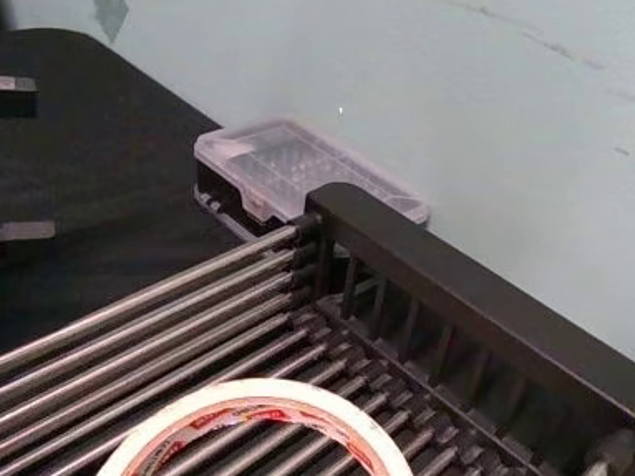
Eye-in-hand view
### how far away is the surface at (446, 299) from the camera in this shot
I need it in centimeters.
31.2 cm

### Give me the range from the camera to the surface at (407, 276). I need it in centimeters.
32.8 cm

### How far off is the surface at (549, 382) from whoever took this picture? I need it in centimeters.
27.9 cm

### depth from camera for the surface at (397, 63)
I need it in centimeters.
43.3 cm

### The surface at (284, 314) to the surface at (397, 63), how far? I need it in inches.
7.0 in

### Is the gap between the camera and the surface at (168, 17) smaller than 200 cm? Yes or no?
yes

